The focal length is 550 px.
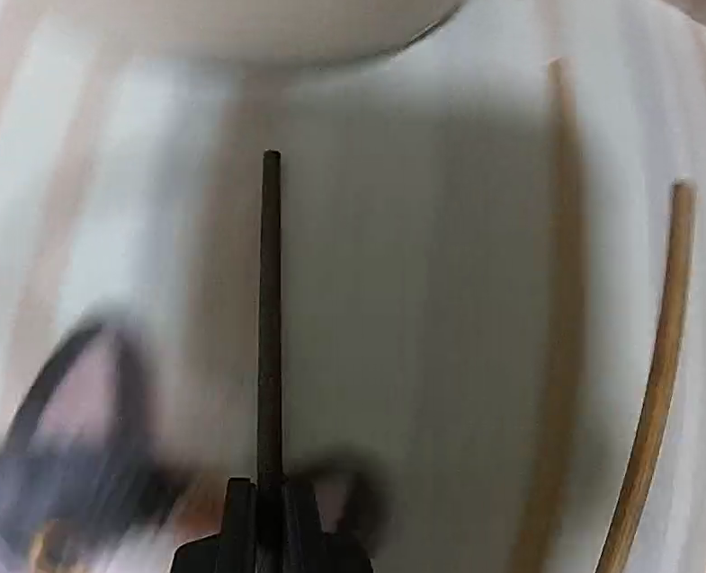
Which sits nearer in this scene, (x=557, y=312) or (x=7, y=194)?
(x=7, y=194)

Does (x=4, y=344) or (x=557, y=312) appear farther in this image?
(x=557, y=312)

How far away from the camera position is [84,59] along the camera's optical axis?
0.118 m

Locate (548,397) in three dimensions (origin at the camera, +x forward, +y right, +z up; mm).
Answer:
(124, 47, -25)

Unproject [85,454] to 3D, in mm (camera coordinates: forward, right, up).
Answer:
(99, -54, -34)

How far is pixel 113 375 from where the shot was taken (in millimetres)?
104

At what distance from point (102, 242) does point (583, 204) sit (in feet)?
0.393

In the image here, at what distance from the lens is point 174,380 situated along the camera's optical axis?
0.350ft

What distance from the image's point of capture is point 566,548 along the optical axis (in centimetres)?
11.8

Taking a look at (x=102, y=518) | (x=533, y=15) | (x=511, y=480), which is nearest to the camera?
(x=102, y=518)

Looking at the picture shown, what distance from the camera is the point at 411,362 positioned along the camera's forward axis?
0.387ft

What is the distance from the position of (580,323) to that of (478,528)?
0.183ft

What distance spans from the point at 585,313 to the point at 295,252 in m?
0.074

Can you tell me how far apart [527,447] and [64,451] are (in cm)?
10.3

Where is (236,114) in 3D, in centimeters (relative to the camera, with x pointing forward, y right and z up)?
(12.2, -2.6, 4.1)

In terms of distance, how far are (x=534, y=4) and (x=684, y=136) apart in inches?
2.55

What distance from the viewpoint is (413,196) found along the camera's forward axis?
0.126 metres

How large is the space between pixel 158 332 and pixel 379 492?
2.26 inches

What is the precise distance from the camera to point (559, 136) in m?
0.141

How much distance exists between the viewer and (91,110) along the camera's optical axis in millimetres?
115

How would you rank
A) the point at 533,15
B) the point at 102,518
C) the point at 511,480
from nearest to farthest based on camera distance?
the point at 102,518 → the point at 511,480 → the point at 533,15

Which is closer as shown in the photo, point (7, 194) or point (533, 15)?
point (7, 194)

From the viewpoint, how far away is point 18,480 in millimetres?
95
